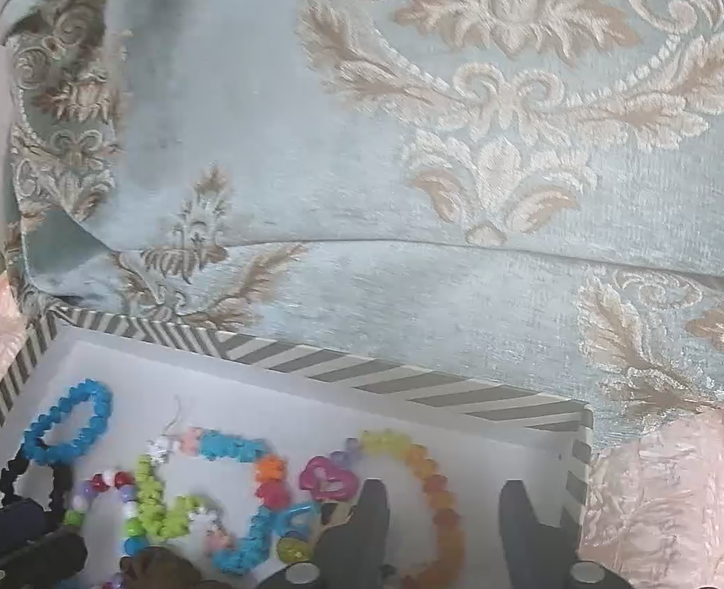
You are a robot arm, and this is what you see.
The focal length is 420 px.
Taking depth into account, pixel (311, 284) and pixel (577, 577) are 16.6 cm apart.
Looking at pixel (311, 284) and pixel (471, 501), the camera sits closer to pixel (471, 501).
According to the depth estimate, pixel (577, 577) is 5.9 cm from the camera.
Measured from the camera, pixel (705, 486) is 9.7 cm away.
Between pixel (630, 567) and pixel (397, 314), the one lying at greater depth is pixel (397, 314).
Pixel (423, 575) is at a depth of 11.1 cm.
